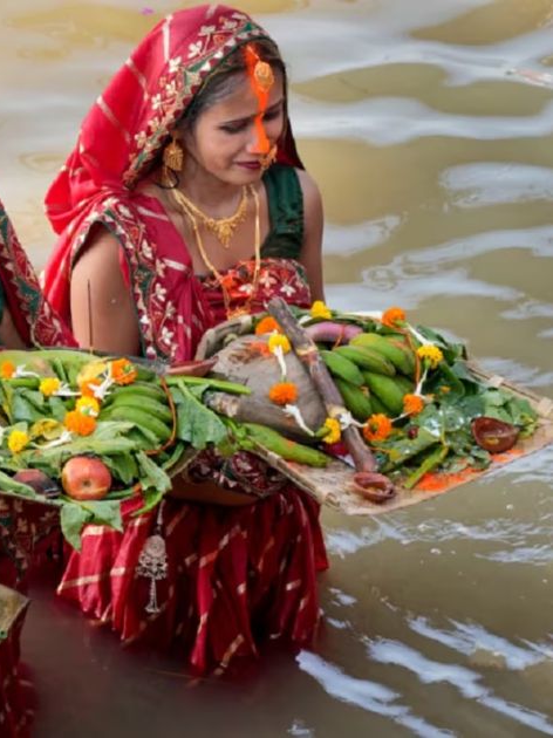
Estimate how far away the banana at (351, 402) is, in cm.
755.1
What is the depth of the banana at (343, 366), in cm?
759.8
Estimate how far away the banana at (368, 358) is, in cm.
766.8
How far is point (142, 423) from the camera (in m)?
7.227
